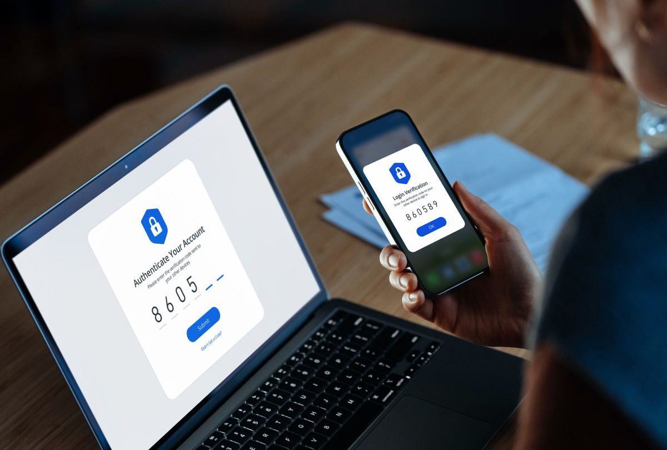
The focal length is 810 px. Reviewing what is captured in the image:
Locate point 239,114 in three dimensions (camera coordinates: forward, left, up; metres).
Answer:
(0.98, 0.11, 0.13)

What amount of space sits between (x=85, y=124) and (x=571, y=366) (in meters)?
2.76

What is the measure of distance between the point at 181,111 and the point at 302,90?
0.23m

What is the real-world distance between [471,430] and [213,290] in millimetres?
317

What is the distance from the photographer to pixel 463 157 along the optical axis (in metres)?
1.30

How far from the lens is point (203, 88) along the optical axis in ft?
4.95

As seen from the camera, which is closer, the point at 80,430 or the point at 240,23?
the point at 80,430

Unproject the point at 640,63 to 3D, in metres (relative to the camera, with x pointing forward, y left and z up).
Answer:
(0.68, -0.26, 0.14)

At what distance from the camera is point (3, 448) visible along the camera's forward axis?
0.87 m

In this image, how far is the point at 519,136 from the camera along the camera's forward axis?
1352 mm

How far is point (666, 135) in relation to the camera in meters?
1.28

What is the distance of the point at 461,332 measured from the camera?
97 cm

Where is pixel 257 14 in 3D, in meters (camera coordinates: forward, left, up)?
(3.53, 0.33, 0.92)

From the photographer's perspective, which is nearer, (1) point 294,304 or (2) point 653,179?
(2) point 653,179

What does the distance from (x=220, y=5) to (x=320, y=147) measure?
7.95ft

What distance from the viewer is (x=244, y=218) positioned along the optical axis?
965 mm

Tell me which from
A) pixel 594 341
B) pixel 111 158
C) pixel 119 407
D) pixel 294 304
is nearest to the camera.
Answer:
pixel 594 341

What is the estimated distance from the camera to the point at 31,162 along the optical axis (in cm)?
271

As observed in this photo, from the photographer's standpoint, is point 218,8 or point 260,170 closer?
point 260,170

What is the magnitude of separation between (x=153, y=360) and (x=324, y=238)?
1.32 feet

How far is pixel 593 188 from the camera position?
447 millimetres

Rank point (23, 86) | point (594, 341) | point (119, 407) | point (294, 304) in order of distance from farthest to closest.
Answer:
point (23, 86) > point (294, 304) > point (119, 407) > point (594, 341)

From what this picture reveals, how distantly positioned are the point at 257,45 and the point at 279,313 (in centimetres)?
256
